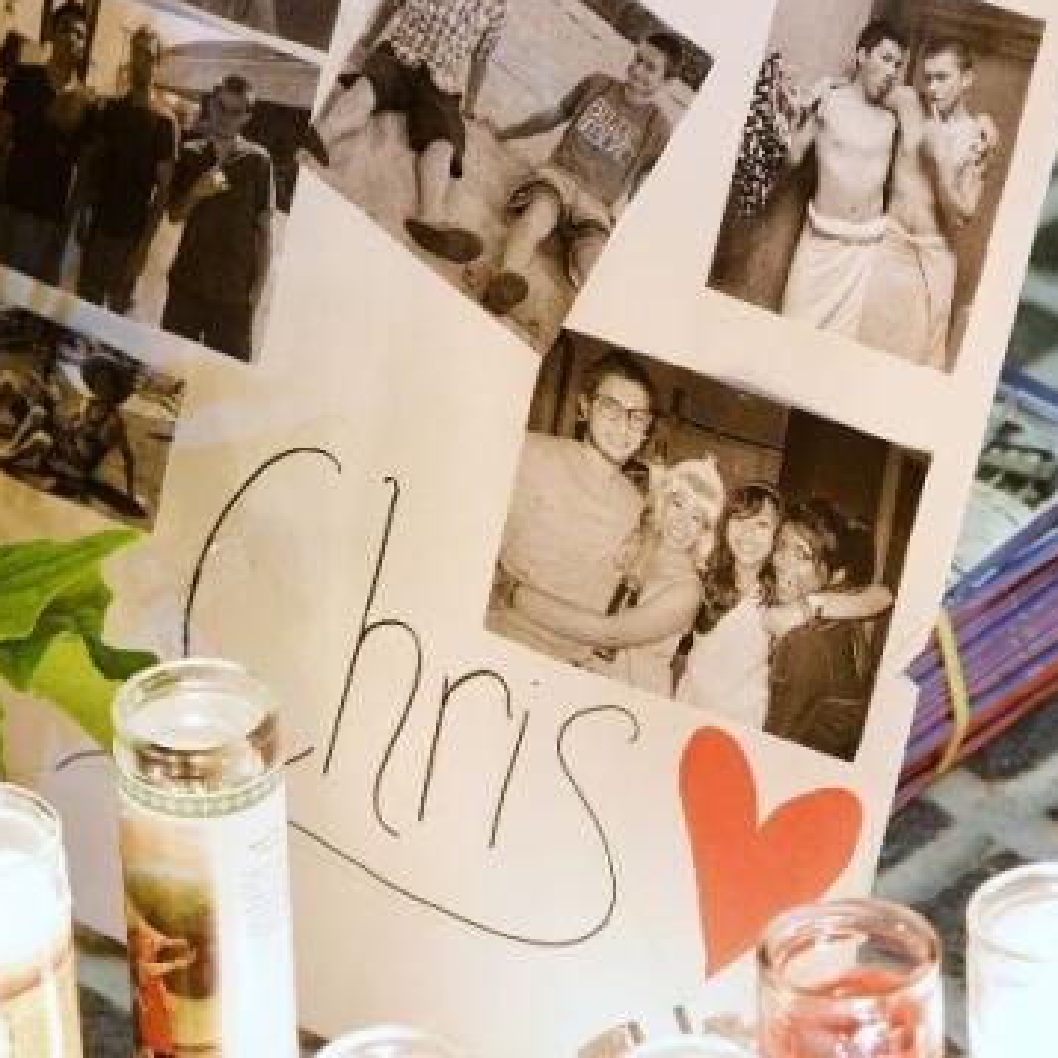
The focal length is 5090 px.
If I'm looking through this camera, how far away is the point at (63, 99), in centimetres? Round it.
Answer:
197 cm
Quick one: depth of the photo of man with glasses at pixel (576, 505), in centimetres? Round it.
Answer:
188 cm
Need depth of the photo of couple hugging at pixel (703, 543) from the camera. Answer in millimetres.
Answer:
1862 mm
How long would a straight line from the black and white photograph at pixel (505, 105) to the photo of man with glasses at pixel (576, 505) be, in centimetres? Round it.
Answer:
15 cm
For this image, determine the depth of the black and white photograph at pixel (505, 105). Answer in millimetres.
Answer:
1865 mm
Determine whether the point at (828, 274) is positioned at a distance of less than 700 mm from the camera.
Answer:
nope
